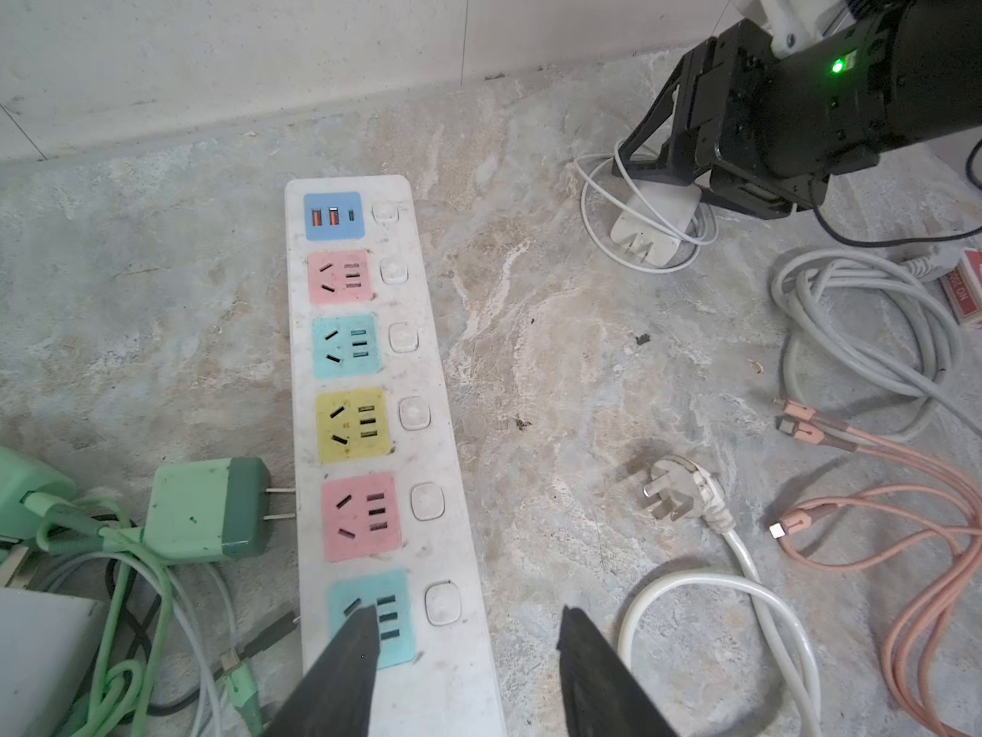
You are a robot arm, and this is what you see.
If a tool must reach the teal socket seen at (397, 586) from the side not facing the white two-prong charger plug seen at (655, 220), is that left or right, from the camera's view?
Left.
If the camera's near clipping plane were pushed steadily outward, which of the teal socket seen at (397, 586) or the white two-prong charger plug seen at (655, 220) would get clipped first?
The teal socket.
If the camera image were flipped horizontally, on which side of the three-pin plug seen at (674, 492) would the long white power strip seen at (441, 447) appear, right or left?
Right.
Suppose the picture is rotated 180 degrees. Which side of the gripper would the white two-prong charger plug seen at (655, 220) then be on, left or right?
Left.
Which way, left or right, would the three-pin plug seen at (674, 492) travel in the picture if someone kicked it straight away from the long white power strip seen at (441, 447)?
Right.
